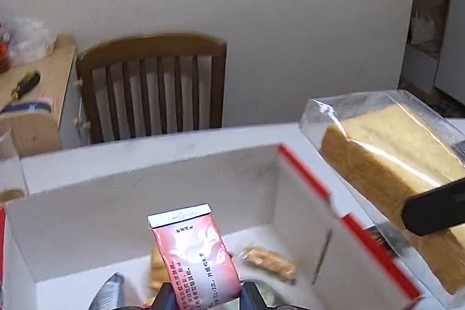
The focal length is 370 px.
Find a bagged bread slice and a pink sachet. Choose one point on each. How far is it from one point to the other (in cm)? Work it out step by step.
Bagged bread slice: at (386, 153), depth ≈ 16.3 cm
Pink sachet: at (202, 272), depth ≈ 14.9 cm
Difference across the image ≈ 10.3 cm
Depth difference = 16.3 - 14.9 = 1.4 cm
Total distance = √(difference across the image² + depth difference²) = √(10.3² + 1.4²) = 10.4 cm
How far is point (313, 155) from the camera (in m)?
0.549
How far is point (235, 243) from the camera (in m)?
0.407
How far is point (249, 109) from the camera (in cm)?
133.1
